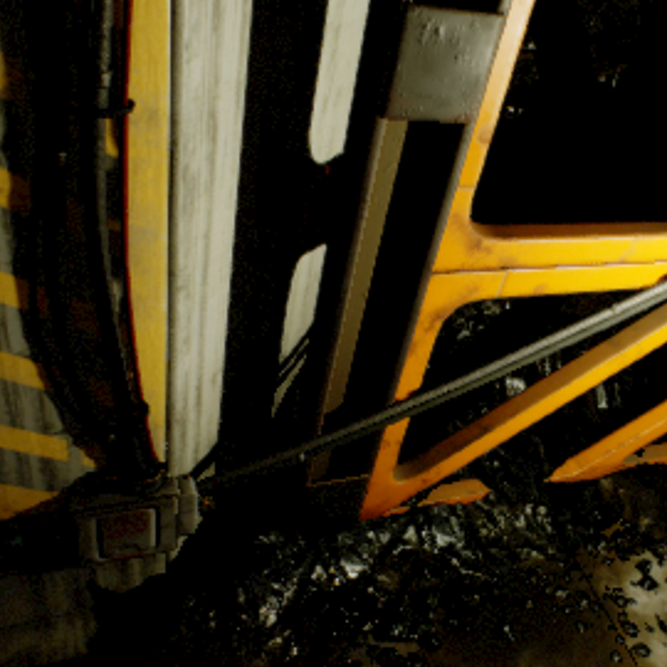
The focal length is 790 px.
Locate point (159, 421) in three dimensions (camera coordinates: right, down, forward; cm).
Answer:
(-88, 48, 429)

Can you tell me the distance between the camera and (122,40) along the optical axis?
9.73 ft

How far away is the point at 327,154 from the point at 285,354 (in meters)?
1.46

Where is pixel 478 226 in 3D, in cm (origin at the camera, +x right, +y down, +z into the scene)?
(80, -56, 423)

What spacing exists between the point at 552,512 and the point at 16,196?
4.51 metres

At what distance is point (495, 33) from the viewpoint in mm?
3311

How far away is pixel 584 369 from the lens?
530 centimetres

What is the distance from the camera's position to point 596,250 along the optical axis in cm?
446

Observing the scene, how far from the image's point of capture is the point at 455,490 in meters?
5.91

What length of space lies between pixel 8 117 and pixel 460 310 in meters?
4.03

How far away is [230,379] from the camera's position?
15.8ft

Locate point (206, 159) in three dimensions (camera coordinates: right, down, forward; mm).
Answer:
(-497, -710, 3513)

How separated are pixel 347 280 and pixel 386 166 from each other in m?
0.58

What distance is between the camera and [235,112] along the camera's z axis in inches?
141

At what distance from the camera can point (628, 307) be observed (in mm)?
4771

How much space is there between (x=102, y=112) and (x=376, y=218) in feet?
4.72

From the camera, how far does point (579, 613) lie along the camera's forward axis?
5.50 m
